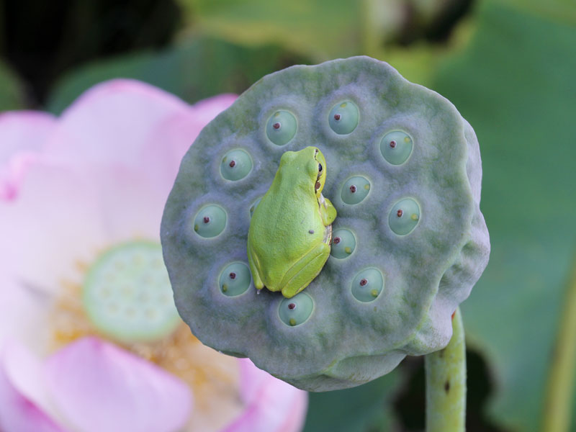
<question>How long is the green tree frog from one end to the other? (Unit: cm)</question>
<answer>3.5 cm</answer>
<question>Determine the physical width of the green tree frog. (Unit: cm)</question>
<answer>1.9 cm</answer>
